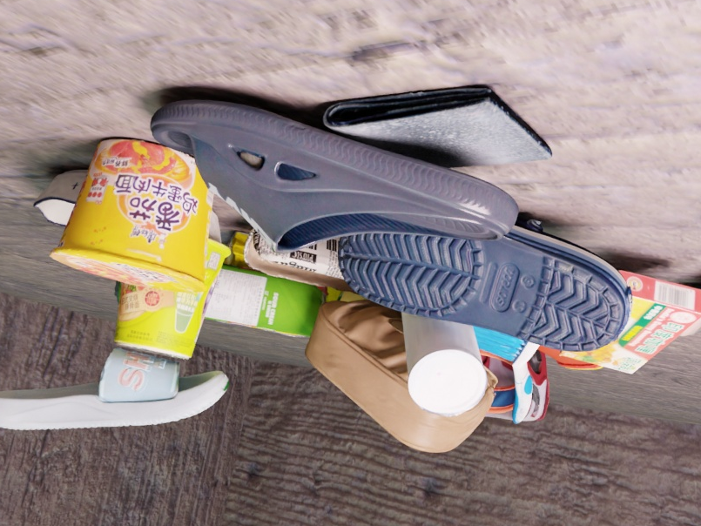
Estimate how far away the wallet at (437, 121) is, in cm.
51.6
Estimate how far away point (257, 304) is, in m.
0.887
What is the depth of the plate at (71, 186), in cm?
87.7
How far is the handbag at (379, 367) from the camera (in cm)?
84.9
